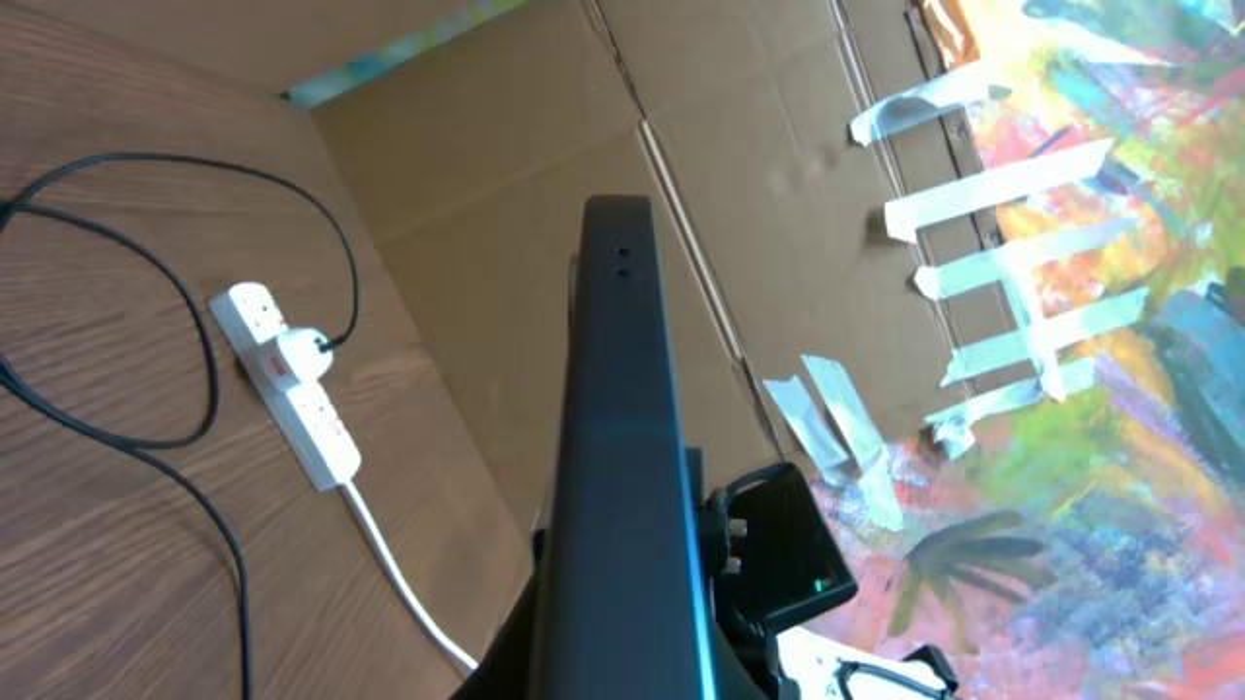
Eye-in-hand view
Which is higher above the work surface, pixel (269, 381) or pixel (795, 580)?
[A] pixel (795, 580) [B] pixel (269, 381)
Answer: A
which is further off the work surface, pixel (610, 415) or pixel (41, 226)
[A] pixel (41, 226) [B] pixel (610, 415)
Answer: B
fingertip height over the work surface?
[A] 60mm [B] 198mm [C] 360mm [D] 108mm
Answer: C
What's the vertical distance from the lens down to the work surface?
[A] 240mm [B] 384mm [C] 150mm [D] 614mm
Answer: B
